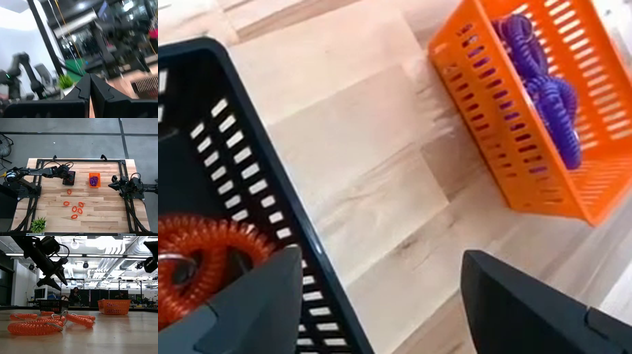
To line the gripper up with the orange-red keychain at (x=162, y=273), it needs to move 8.5 centimeters left.
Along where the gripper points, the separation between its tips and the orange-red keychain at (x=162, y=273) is 5.7 centimeters.
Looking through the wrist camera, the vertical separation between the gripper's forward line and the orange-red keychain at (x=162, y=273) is 3.4 centimeters down.
